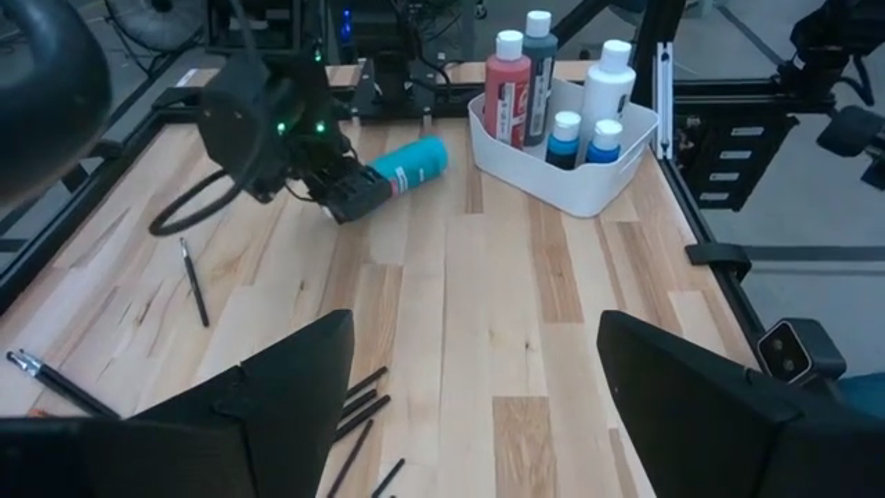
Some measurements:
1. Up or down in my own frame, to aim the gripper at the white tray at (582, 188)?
down
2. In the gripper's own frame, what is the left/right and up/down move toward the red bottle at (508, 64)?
5.6cm right, 8.3cm up
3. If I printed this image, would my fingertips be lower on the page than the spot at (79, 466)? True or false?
false
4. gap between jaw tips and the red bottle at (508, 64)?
43.9cm
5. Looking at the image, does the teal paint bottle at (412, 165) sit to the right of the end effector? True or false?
false
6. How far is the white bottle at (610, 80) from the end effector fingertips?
42.4cm
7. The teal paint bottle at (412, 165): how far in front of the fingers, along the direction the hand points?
43.1cm
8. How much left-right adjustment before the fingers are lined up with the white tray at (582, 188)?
13.8cm right
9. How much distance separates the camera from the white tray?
48.6cm
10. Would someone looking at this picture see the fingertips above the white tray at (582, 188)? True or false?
false
